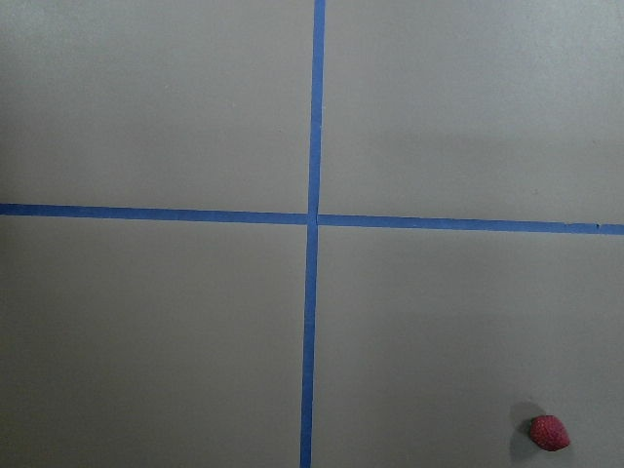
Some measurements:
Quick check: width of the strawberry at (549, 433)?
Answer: 2.8 centimetres wide.
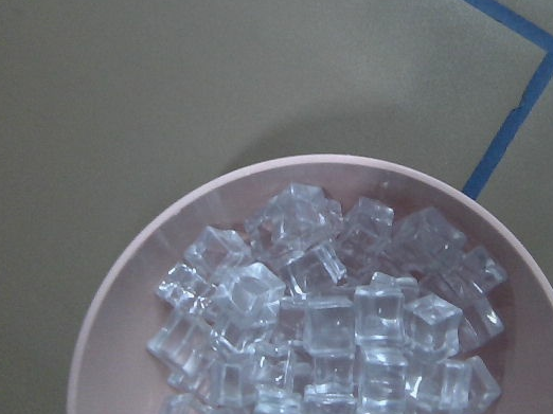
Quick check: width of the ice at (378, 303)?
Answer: 2.2 centimetres wide.
